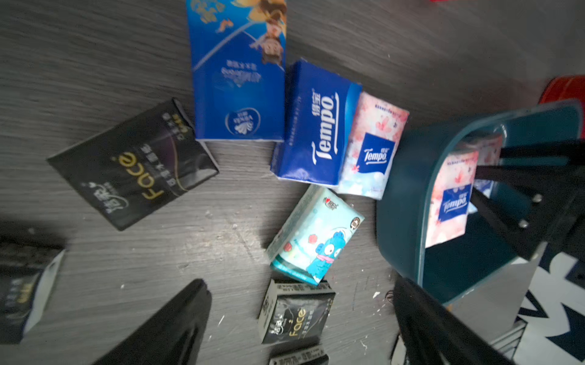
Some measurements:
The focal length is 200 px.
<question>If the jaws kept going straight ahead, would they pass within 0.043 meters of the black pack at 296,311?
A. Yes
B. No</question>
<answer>B.</answer>
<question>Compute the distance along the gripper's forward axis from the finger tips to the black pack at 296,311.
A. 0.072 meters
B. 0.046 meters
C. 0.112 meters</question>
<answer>B.</answer>
